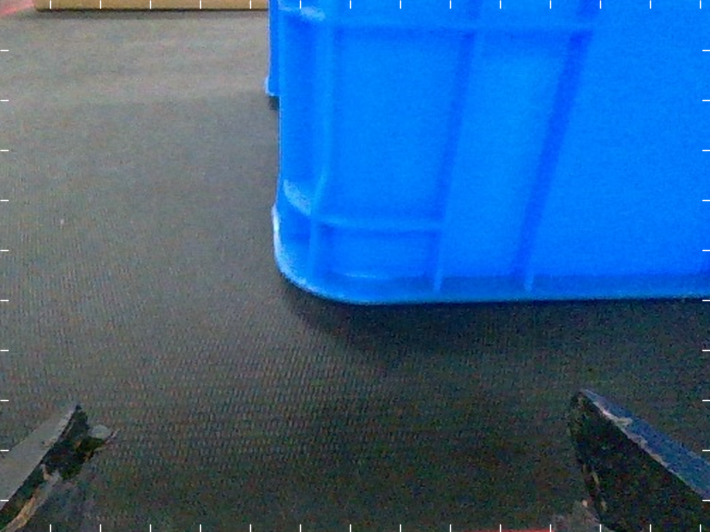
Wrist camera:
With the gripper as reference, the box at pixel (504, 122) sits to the right.
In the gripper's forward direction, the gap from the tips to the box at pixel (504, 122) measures 9.3 cm.
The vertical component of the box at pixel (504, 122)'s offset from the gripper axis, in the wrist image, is 2.9 cm up.
